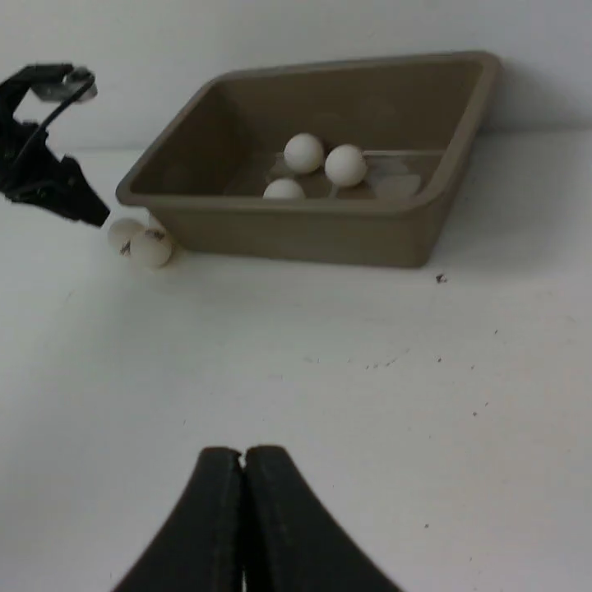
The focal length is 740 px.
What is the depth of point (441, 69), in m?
0.67
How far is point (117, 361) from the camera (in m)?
0.65
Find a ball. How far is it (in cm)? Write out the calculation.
Location: (346, 165)
Edge pixels: (337, 147), (352, 186)
Apparent span = √((352 - 337)² + (186 - 147)²) = 42 px
Actual span ≈ 3.8 cm
Depth = focal length · actual span / apparent span = 740 · 3.8 / 42 = 67.0 cm
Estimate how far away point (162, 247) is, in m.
0.71
